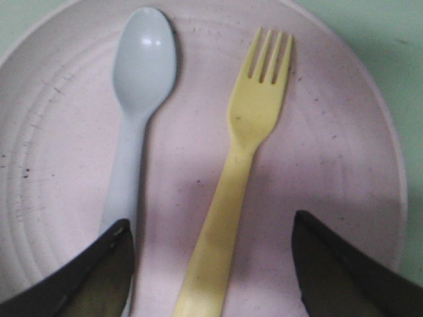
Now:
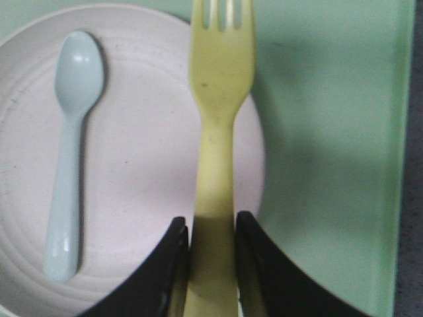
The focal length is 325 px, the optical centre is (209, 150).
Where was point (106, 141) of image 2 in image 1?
[173, 151]
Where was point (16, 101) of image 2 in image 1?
[61, 91]
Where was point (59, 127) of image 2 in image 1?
[113, 129]
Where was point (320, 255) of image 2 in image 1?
out of view
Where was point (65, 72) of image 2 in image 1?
[127, 59]
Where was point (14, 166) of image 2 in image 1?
[53, 174]
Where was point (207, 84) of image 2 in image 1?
moved
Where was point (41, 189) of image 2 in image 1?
[85, 206]
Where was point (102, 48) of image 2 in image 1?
[176, 32]
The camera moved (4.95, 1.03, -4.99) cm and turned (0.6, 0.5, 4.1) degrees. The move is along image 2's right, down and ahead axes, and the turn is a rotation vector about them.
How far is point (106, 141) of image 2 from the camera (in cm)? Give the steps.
Match in image 1: (173, 151)
Lens distortion: small
Without the rotation = (173, 151) rotated by (-0.6, -0.5, -4.1) degrees = (170, 157)
Disparity in x = 170 − 106 = 64 px
Pixels from centre = 170 − 209 = -39 px
Depth = (focal length × move right − pixels from centre × move ahead) / disparity = (325 × 4.95 − (-39) × (-4.99)) / 64 = (1608.75 − 194.61) / 64 = 1414.14 / 64 = 22.1 cm
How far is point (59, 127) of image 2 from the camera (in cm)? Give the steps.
Match in image 1: (113, 129)
Lens distortion: small
Without the rotation = (113, 129) rotated by (-0.6, -0.5, -4.1) degrees = (109, 139)
Disparity in x = 109 − 59 = 50 px
Pixels from centre = 109 − 209 = -100 px
Depth = (focal length × move right − pixels from centre × move ahead) / disparity = (325 × 4.95 − (-100) × (-4.99)) / 50 = (1608.75 − 499) / 50 = 1109.75 / 50 = 22.2 cm
